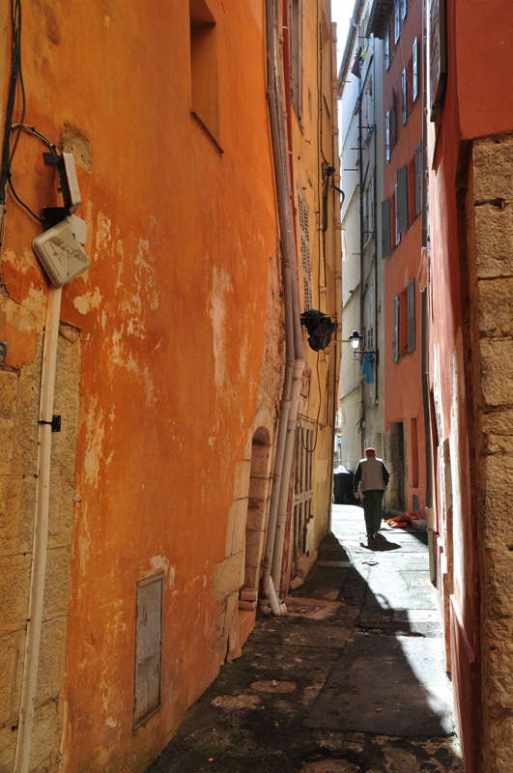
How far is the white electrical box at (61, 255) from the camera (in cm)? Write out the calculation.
Edges: (34, 253), (85, 222)
Physical size ≈ 22.2 cm
Size in pixels = √((85 − 34)² + (253 − 222)²) = 60 px
Focal length ≈ 720 px
Distance from the camera = focal length × physical size / size in pixels = 720 × 22.2 / 60 = 266.4 cm
